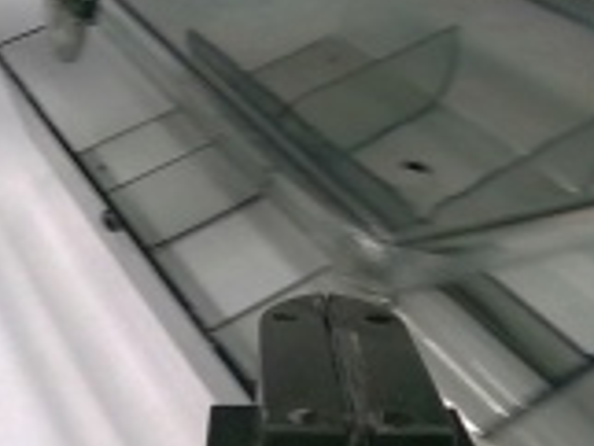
Query: Taking 0.2 metres as the threshold, is the spot at <86, 234> beyond it from the camera?
Result: Yes
Query: Taking 0.41 metres as the threshold, is the spot at <86, 274> beyond it from the camera?
Result: No
Query: Taking 0.4 metres as the threshold, is the spot at <127, 340> beyond it from the camera?
Result: No
Query: Taking 0.12 metres as the threshold, is the spot at <27, 278> beyond it from the camera?
Result: Yes
Query: Taking 0.4 metres as the threshold, is the spot at <49, 178> beyond it from the camera?
Result: No
Query: Taking 0.4 metres as the threshold, is the spot at <153, 403> beyond it from the camera?
Result: No
Query: I want to know how far the spot at <271, 252> is from the camera. Roughly is fine.
Result: Around 0.22 metres
